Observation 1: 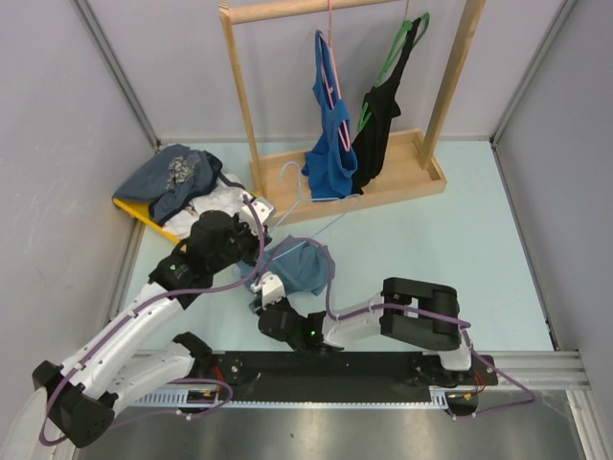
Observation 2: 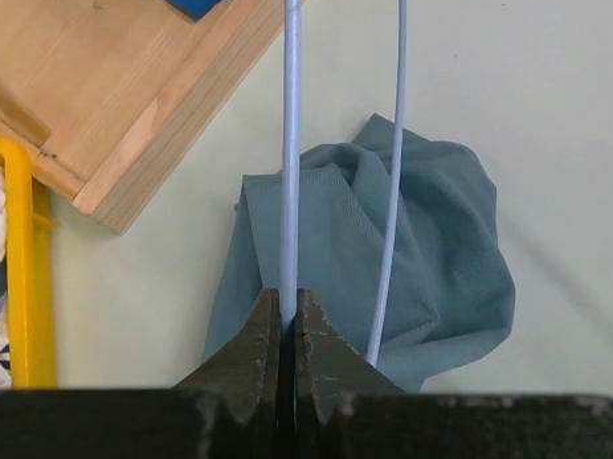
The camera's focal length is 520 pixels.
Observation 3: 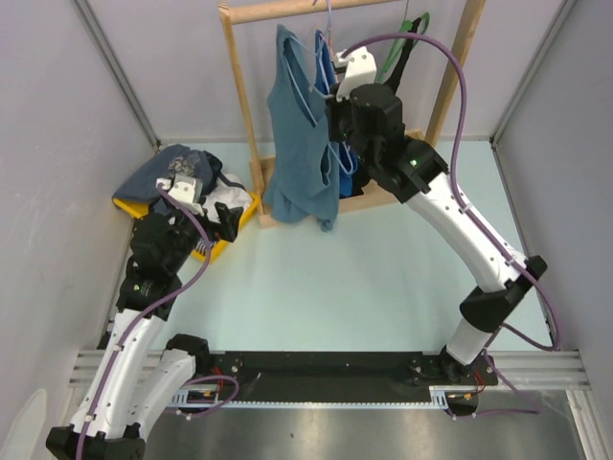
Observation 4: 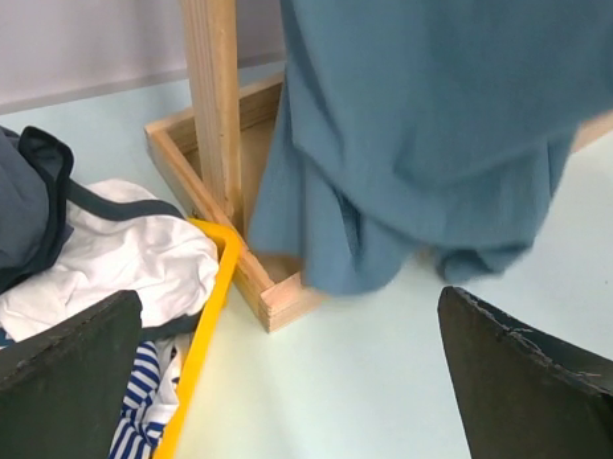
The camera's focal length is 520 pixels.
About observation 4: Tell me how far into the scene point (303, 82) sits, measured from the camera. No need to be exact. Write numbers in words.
thirty-seven centimetres
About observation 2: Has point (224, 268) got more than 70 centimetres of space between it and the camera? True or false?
false
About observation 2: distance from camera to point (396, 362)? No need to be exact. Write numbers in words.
twenty-six centimetres
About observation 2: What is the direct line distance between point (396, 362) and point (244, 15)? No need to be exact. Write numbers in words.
twenty-five centimetres
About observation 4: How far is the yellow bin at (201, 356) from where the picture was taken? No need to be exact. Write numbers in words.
thirty-seven centimetres
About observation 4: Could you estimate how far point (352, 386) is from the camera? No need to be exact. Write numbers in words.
forty-three centimetres
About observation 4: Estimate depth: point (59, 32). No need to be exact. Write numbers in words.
fifty-six centimetres
